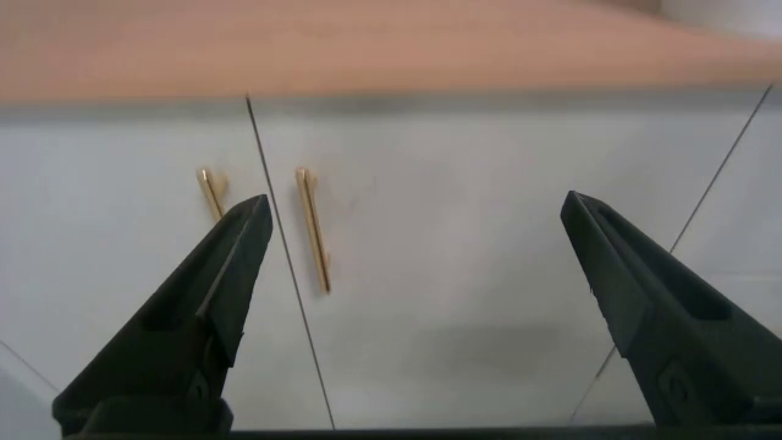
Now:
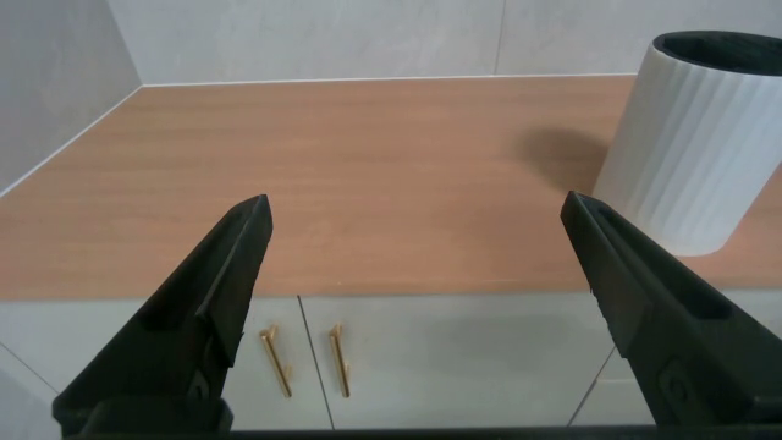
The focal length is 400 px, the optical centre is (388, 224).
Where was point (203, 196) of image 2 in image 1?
out of view
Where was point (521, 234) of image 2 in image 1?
out of view
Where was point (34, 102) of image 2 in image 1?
out of view
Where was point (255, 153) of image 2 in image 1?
out of view
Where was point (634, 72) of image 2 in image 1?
out of view
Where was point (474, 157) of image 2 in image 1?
out of view
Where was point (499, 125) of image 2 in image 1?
out of view
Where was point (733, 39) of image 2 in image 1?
out of view
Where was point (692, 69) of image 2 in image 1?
out of view
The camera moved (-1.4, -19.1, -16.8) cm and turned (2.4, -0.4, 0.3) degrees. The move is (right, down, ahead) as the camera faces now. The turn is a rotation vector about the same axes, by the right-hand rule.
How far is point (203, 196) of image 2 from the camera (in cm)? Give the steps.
Same point in image 1: out of view, so can't triangulate
Depth by eye ≈ 55.1 cm
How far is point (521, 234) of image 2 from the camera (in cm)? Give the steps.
Same point in image 1: out of view, so can't triangulate
Depth by eye ≈ 47.5 cm
